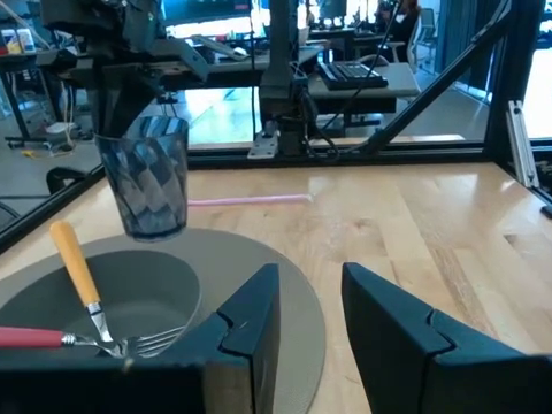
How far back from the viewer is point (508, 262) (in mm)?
421

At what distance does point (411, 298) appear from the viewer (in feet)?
0.265

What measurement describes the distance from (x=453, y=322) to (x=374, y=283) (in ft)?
0.076

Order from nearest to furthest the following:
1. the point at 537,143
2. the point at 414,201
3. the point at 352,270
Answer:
the point at 352,270 → the point at 414,201 → the point at 537,143

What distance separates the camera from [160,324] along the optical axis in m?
0.352

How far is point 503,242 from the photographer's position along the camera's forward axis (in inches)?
18.03

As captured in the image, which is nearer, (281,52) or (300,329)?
(300,329)

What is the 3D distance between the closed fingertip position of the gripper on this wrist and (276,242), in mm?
385

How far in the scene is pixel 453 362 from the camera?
54mm

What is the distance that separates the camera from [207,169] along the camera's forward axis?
30.22 inches

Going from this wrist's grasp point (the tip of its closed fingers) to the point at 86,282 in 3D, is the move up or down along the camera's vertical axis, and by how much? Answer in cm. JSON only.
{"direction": "down", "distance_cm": 4.7}

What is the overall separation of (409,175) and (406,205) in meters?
0.127

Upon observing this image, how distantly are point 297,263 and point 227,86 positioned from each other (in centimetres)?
88.4

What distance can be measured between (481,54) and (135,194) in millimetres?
600

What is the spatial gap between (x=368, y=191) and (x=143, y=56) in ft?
1.332

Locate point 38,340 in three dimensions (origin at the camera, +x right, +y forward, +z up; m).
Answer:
(-0.178, 0.274, -0.100)

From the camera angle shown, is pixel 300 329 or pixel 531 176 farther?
pixel 531 176

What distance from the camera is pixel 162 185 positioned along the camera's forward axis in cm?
35.5

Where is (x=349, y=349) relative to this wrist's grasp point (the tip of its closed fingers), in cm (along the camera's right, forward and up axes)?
(5.4, 21.2, -10.3)

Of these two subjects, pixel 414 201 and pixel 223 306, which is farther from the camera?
pixel 414 201

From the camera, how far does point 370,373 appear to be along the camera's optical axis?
3.28 inches

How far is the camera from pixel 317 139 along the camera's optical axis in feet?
2.748

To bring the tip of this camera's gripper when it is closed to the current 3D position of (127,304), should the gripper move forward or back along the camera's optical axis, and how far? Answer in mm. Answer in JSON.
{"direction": "forward", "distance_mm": 253}

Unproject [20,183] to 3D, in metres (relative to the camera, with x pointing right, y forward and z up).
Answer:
(-2.156, 3.100, 0.199)

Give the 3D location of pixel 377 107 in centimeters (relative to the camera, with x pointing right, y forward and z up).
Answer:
(31.5, 116.0, 30.8)

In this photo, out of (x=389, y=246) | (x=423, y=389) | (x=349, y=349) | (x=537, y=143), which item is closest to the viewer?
(x=423, y=389)

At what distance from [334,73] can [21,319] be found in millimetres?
1138
